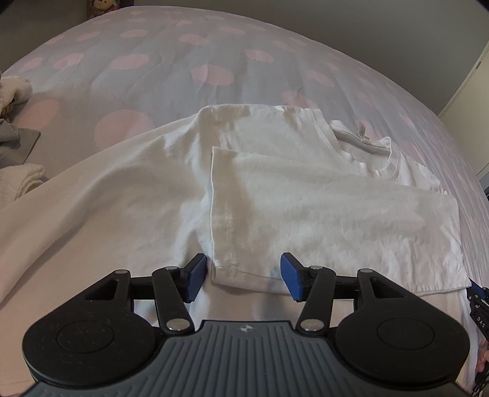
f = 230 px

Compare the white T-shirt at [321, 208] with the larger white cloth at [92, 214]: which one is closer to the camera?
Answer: The larger white cloth.
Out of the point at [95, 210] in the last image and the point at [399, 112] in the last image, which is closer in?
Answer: The point at [95, 210] in the last image.
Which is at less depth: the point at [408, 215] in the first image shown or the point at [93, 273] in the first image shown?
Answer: The point at [93, 273] in the first image shown.
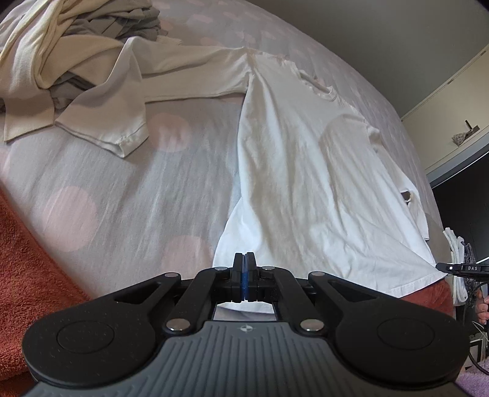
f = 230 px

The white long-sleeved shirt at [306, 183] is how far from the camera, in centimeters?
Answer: Around 38.4 centimeters.
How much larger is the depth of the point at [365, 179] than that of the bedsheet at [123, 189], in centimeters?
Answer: Around 27.4 centimeters.
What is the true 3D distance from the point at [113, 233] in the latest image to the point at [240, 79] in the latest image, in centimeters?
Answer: Around 36.3 centimeters.
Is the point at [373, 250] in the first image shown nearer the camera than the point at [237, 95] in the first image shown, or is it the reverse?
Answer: The point at [373, 250] in the first image shown.
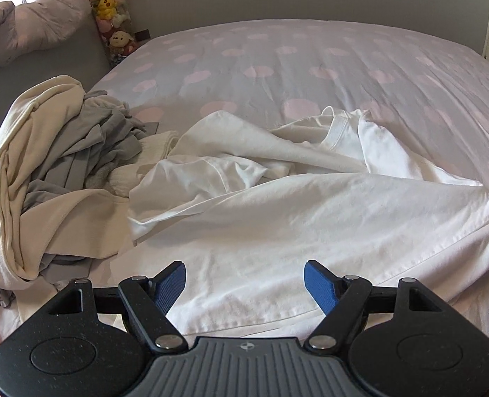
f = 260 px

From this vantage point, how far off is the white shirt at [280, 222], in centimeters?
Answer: Around 27.1 centimeters.
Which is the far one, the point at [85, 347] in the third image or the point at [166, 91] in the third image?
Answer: The point at [166, 91] in the third image.
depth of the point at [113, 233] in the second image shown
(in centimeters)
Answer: Around 21.1 centimeters.
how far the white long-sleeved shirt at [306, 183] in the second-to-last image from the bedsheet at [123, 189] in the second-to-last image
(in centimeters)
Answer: Around 28.7 centimeters.
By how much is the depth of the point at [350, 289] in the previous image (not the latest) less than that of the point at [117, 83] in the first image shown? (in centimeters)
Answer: 17.2 centimeters.
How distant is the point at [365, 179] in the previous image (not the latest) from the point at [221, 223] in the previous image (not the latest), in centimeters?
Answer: Around 40.7 centimeters.
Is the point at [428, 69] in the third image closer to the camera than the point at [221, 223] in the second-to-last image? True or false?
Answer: False.
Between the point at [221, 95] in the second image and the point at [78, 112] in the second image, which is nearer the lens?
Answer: The point at [78, 112] in the second image.
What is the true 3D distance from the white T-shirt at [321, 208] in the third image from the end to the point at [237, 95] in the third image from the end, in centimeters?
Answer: Around 19.3 centimeters.
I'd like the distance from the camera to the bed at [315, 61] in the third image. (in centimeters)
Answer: Around 58.2 centimeters.
